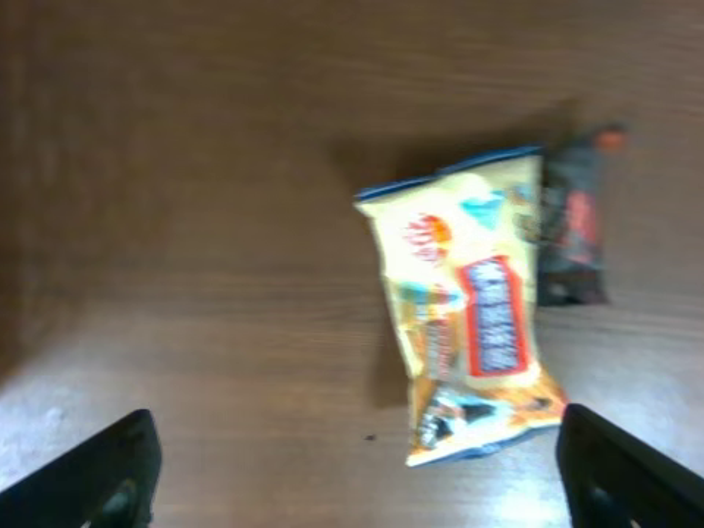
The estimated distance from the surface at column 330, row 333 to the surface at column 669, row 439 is 31.0 cm.
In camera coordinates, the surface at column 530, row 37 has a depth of 34.0 cm.
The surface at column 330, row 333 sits 37.3 cm from the camera.
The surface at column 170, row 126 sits 34.0 cm from the camera.
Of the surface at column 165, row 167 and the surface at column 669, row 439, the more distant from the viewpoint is the surface at column 669, row 439.
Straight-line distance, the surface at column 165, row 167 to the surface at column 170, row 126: 2.9 cm.
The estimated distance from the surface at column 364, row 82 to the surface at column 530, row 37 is 12.5 cm.
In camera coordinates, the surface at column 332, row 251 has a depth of 36.1 cm.
